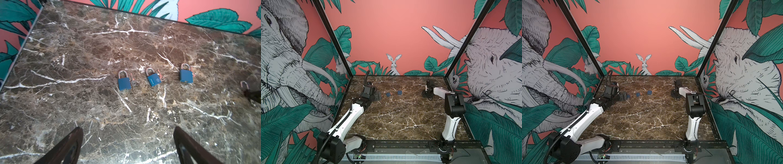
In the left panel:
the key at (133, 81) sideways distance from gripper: Right 0.9 in.
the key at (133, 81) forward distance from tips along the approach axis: 8.3 in.
